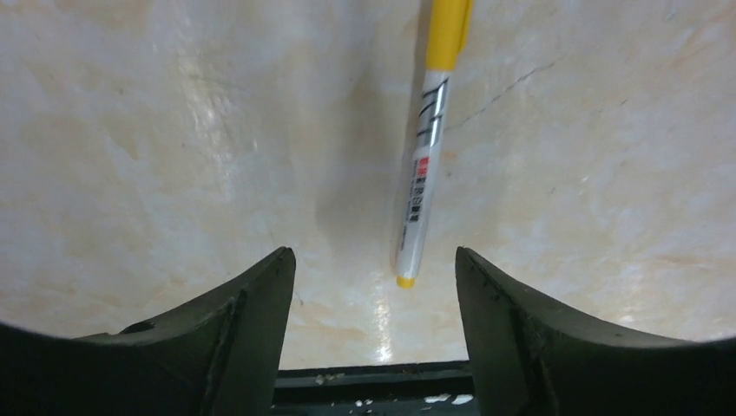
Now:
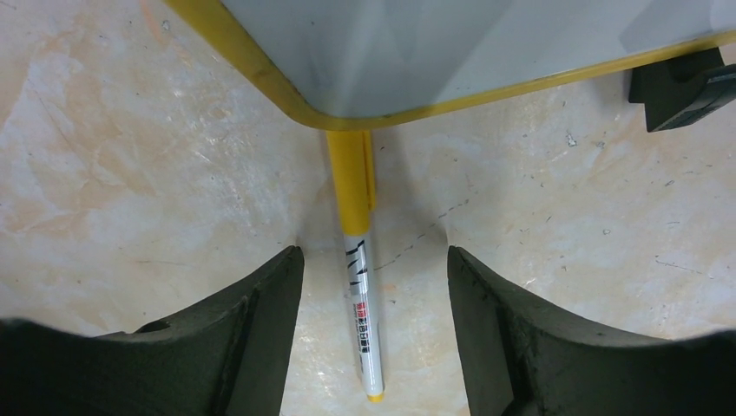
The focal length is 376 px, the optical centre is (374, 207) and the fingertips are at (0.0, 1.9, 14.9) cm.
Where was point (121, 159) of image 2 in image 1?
out of view
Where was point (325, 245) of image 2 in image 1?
[398, 91]
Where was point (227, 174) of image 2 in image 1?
out of view
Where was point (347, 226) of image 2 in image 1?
[435, 57]
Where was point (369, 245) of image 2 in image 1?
[448, 91]
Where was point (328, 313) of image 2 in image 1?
[380, 176]
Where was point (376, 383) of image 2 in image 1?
[413, 265]
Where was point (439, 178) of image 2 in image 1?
[531, 31]
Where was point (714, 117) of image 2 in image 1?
out of view
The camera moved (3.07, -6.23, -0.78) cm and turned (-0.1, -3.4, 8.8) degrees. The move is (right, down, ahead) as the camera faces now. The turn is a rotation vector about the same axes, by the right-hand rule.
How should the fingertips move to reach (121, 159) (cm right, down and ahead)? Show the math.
In image 1: out of view, so can't triangulate
Depth ≈ 13.4 cm
Right of the camera = (x - centre x) * depth / focal length = (121 - 374) * 13.4 / 376 = -9.0 cm
Down from the camera = (y - centre y) * depth / focal length = (159 - 207) * 13.4 / 376 = -1.7 cm
Offset = (right, down, depth) - fingertips = (-9.0, -1.7, 13.4) - (0.0, 1.9, 14.9) = (-9.0, -3.6, -1.5) cm
If I closed now, would that point be between the fingertips? no
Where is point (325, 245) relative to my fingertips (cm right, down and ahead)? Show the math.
In image 1: (398, 91)
Lens distortion: small
With the camera's turn undone = (398, 91) rotated by (0.1, 3.4, -8.8) degrees = (402, 86)
Parallax in y = 86 - 245 = -159 px
Pixels from centre = 86 - 207 = -121 px
Depth = (focal length * move down - pixels from centre * move ahead) / parallax = (376 * (-6.23) - (-121) * (-0.78)) / (-159) = (-2342.48 - 94.38) / (-159) = -2436.86 / (-159) = 15.3 cm
Right of the camera = (x - centre x) * depth / focal length = (325 - 374) * 15.3 / 376 = -2.0 cm
Down from the camera = (y - centre y) * depth / focal length = (245 - 207) * 15.3 / 376 = 1.5 cm
Offset = (right, down, depth) - fingertips = (-2.0, 1.5, 15.3) - (0.0, 1.9, 14.9) = (-2.0, -0.4, 0.4) cm
If I closed now, would that point be between the fingertips? maybe
